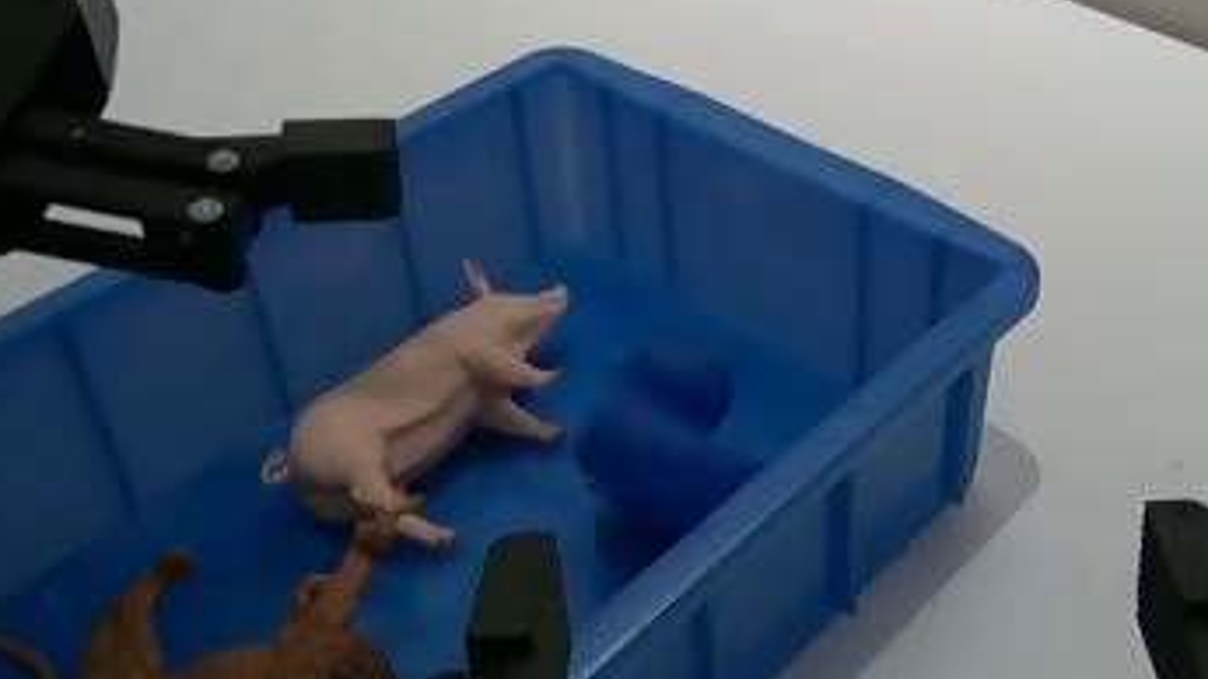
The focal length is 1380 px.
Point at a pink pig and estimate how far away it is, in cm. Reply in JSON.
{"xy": [386, 421], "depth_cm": 34.8}
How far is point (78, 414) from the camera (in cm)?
33.0
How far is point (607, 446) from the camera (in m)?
0.335
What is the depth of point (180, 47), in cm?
57.4
